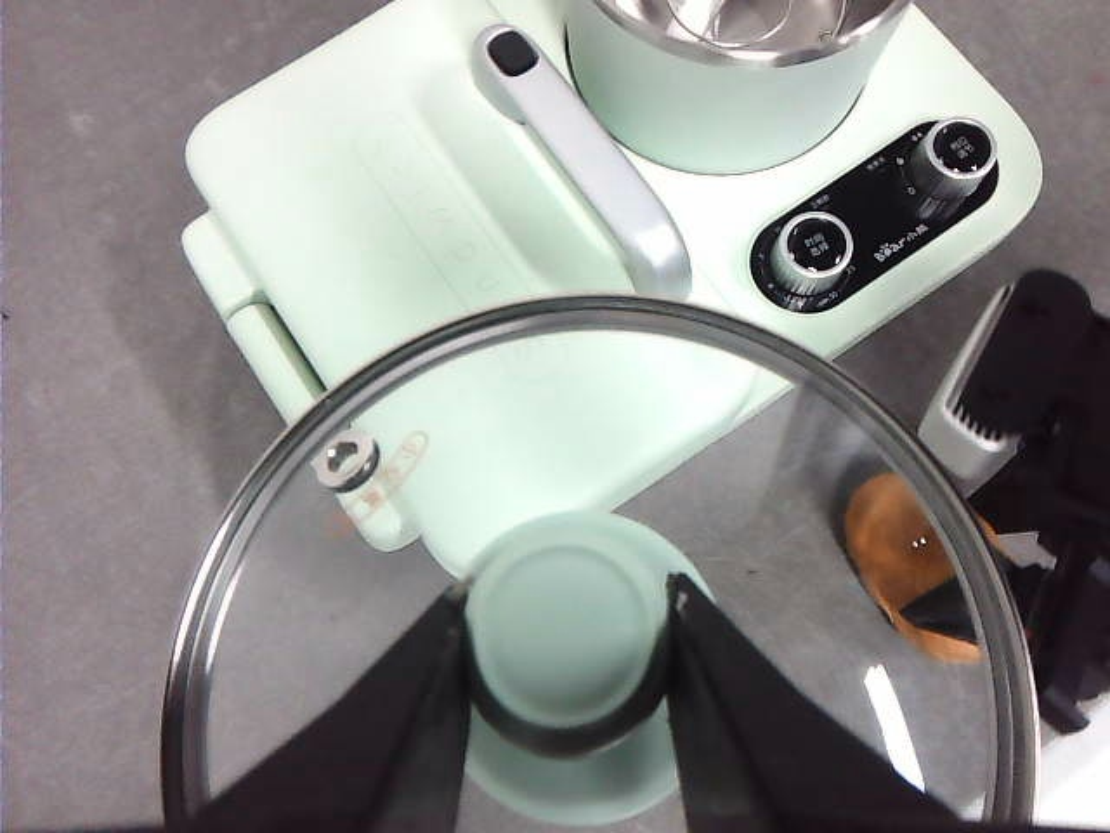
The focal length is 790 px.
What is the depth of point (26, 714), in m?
0.393
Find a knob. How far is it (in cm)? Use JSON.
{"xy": [810, 255], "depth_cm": 35.2}
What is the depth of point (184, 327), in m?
0.439
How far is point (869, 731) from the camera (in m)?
0.377
